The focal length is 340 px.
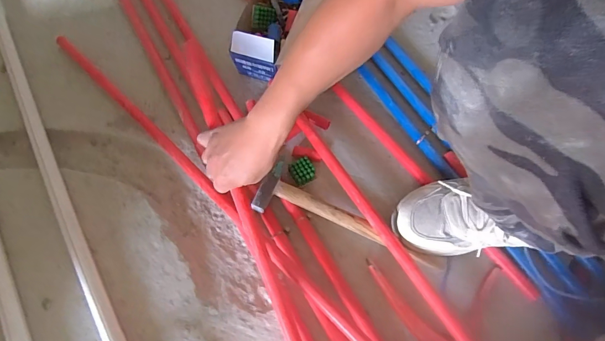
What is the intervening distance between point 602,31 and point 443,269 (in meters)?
0.465

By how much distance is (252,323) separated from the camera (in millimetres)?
501

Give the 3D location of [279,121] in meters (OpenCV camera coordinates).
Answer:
(-0.029, -0.062, 0.434)

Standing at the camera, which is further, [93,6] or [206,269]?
[93,6]

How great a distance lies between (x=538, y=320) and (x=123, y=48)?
2.906 feet

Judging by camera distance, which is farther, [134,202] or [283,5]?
[283,5]

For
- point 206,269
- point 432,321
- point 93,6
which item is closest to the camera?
point 432,321

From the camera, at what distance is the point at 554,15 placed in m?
0.130

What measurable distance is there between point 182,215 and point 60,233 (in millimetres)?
190

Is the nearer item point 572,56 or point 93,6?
point 572,56

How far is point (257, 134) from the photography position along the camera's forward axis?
44.0cm

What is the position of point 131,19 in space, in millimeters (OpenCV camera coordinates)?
(-373, -329, 747)

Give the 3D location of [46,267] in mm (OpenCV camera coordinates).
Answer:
(-396, 150, 528)

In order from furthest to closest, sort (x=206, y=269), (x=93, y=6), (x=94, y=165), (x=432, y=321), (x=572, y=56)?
(x=93, y=6) → (x=94, y=165) → (x=206, y=269) → (x=432, y=321) → (x=572, y=56)

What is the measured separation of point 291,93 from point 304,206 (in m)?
0.197

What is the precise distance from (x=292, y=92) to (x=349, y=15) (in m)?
0.109

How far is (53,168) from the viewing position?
0.591 m

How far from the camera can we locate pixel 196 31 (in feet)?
2.393

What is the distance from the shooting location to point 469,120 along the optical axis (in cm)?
17.2

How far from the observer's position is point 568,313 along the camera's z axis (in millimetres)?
486

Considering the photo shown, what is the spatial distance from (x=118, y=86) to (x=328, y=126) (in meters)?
0.424

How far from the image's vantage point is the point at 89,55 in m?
0.715

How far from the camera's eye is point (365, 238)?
543 millimetres
